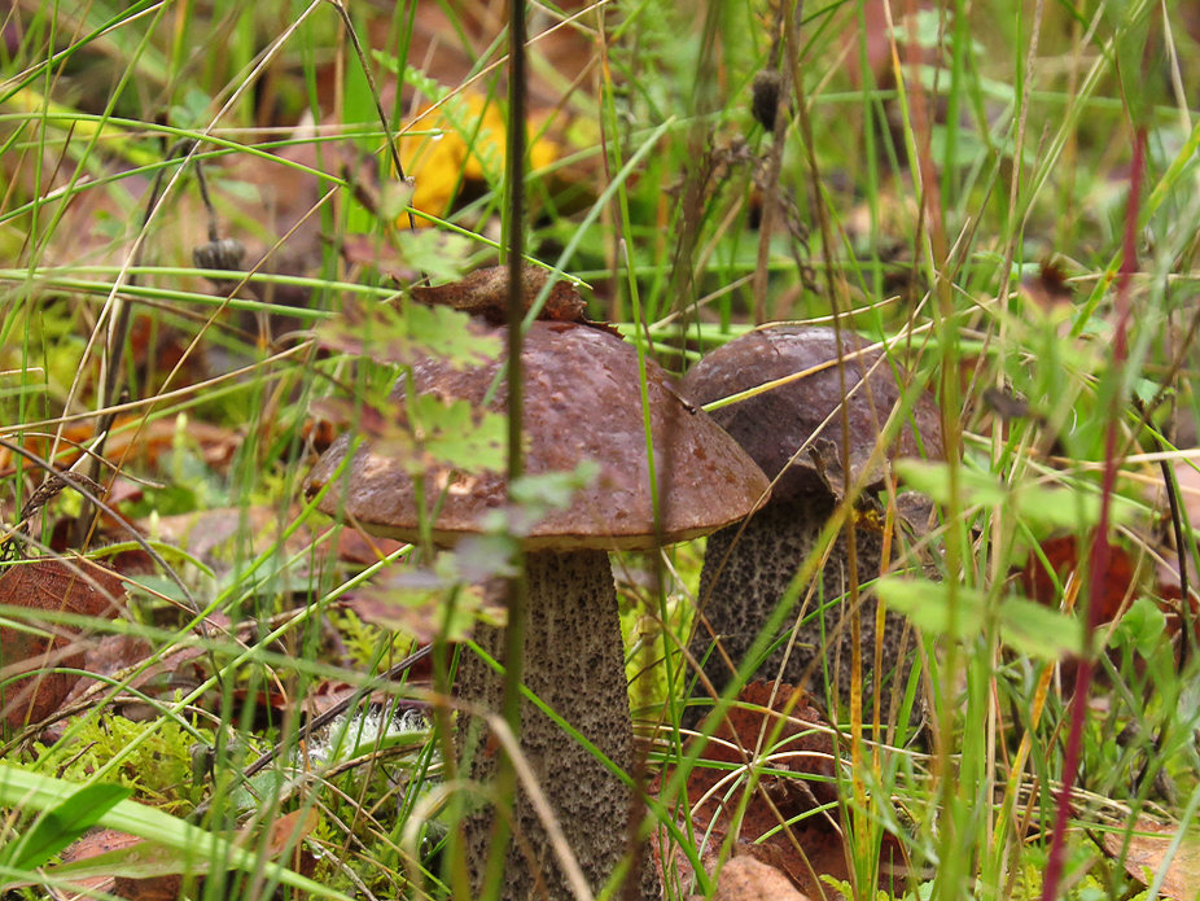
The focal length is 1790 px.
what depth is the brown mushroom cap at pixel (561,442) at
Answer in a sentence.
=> The brown mushroom cap at pixel (561,442) is at a depth of 325 mm.
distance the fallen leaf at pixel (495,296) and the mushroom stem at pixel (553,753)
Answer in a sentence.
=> The real-world distance between the fallen leaf at pixel (495,296) and the mushroom stem at pixel (553,753) is approximately 95 mm.
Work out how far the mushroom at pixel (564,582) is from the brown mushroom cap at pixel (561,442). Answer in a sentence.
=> The vector from the mushroom at pixel (564,582) to the brown mushroom cap at pixel (561,442) has a length of 43 mm.
